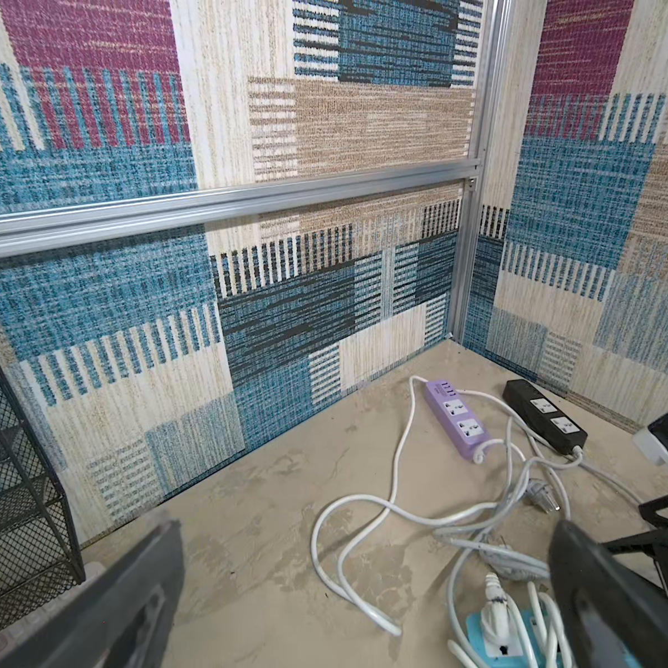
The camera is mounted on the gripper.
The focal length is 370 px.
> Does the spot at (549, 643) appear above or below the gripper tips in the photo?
below
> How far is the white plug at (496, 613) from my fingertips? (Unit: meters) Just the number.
0.376
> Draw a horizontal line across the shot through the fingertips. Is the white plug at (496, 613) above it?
no
